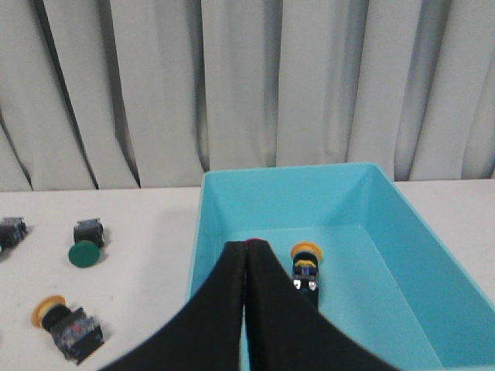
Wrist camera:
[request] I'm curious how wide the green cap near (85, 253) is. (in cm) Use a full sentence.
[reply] The physical width of the green cap near (85, 253) comes out to 3.8 cm.
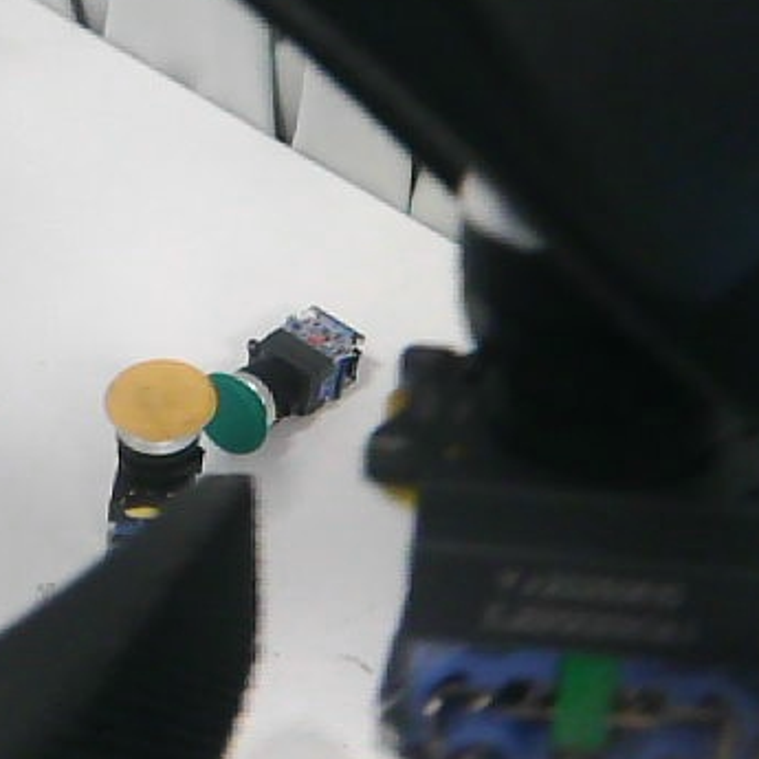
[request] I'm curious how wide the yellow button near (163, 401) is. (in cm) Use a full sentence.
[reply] The physical width of the yellow button near (163, 401) comes out to 3.9 cm.
